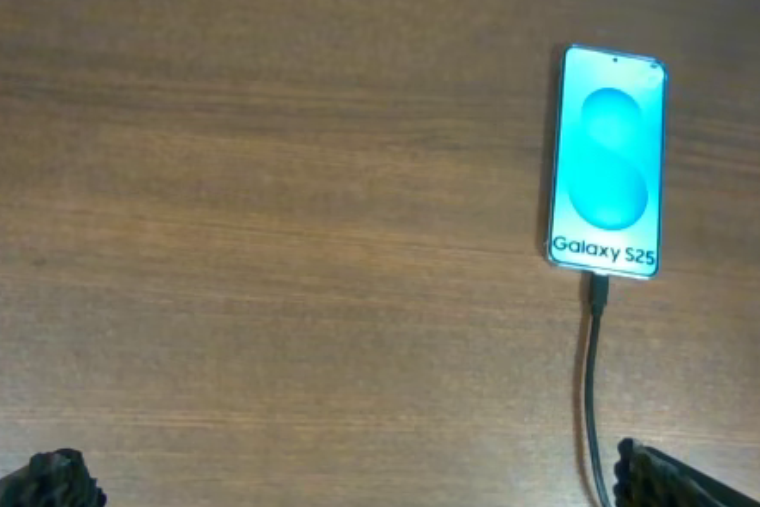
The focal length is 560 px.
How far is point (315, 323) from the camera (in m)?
0.313
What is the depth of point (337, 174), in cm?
33.0
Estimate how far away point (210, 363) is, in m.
0.303
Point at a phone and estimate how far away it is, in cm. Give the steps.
Position in the image: (609, 145)
Edge pixels: (556, 157), (660, 165)
Span in the image = √((660 − 556)² + (165 − 157)²) = 104 px
Physical span ≈ 6.8 cm
Distance from the camera = focal length × physical span / span in the image = 560 × 6.8 / 104 = 36.6 cm
